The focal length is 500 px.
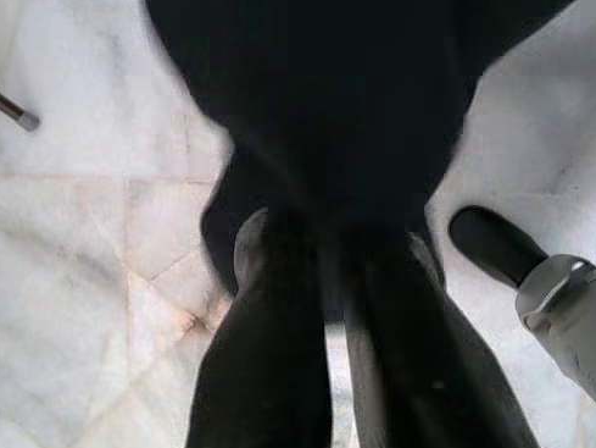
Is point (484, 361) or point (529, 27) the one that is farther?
point (529, 27)

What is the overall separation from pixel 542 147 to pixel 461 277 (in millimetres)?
189

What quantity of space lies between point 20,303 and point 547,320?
80.5 centimetres

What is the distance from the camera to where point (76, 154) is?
2.446 ft

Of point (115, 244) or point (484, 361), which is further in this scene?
point (115, 244)

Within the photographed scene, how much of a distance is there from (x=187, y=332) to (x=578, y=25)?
655 millimetres

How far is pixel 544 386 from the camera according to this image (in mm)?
634

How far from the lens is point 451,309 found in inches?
2.70

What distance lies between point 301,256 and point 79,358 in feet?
2.750

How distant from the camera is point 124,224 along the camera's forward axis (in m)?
0.742

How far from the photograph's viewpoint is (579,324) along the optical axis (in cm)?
28.3

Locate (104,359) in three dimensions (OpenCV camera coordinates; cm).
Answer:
(-31.1, 21.7, 79.0)

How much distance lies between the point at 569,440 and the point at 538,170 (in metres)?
0.346

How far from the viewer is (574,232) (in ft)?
1.977

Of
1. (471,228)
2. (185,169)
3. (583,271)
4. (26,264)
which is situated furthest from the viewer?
(26,264)

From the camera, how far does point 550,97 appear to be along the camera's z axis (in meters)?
0.589

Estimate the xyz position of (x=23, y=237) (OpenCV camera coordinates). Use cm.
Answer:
(-44.7, 2.2, 79.5)

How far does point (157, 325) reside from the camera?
29.45 inches

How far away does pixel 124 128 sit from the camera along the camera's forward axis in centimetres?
72.1

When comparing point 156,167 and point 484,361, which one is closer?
point 484,361

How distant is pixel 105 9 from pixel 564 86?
2.068 feet

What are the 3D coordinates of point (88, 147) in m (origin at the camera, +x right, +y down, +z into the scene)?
(-0.318, -0.116, 0.739)

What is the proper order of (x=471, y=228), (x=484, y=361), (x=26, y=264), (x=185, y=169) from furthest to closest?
(x=26, y=264), (x=185, y=169), (x=471, y=228), (x=484, y=361)
